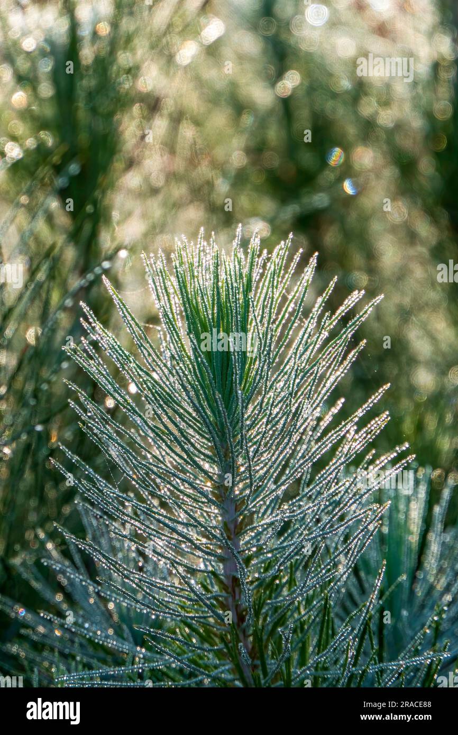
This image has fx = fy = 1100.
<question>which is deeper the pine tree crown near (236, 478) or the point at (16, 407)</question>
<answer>Probably the point at (16, 407).</answer>
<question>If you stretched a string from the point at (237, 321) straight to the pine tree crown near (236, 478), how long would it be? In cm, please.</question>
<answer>Close to 10.0 centimeters.</answer>
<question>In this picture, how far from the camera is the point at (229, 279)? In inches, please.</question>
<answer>Looks like 25.8 inches.</answer>
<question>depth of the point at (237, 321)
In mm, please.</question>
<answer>The point at (237, 321) sits about 656 millimeters away.</answer>
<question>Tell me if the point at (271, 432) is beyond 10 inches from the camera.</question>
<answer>Yes</answer>
